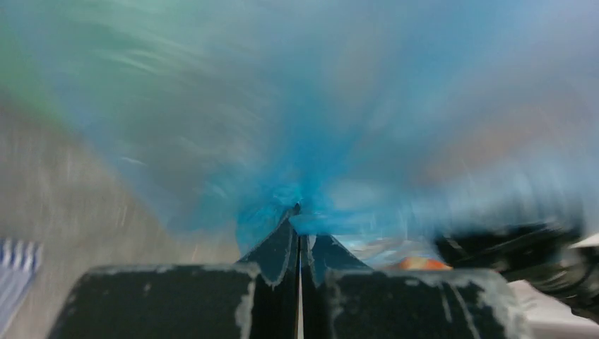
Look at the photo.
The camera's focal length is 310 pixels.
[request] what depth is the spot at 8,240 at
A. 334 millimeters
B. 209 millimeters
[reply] A
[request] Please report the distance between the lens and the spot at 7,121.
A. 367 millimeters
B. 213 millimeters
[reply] A
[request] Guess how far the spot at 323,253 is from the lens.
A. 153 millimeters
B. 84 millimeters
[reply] B
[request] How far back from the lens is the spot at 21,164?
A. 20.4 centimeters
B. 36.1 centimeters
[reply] B
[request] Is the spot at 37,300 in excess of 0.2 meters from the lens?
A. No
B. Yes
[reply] B
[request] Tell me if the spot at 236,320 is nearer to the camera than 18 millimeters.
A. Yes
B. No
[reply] B
